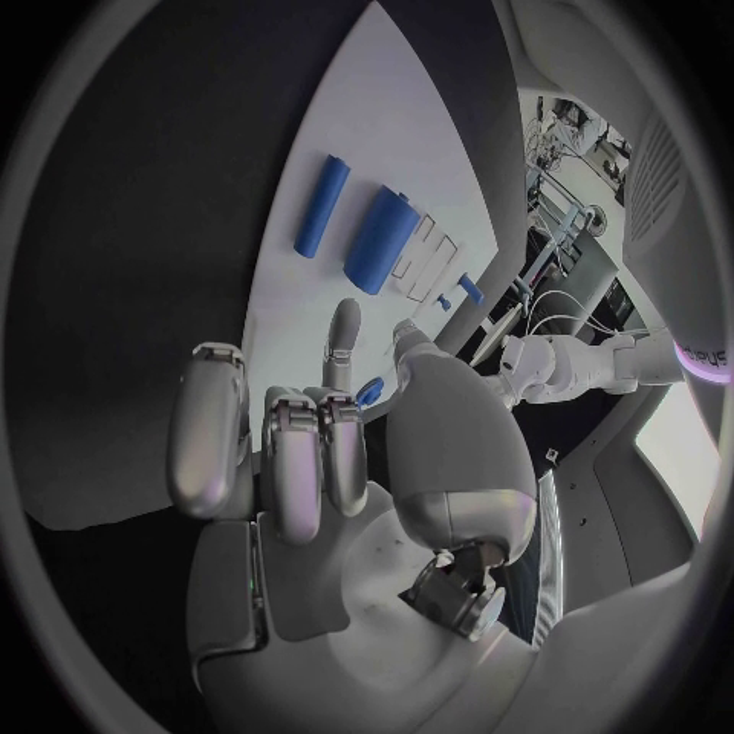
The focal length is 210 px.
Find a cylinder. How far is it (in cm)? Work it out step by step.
Pixel: (379, 239)
Opposite edges: (354, 284), (404, 196)
Size in the image = sqrt((404 - 354)**2 + (284 - 196)**2) = 101 px
Physical size ~ 5.9 cm
Distance from the camera = focal length * physical size / size in the image = 210 * 5.9 / 101 = 12.3 cm
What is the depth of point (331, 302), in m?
0.177
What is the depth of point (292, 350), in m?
0.183
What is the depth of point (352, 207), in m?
0.126
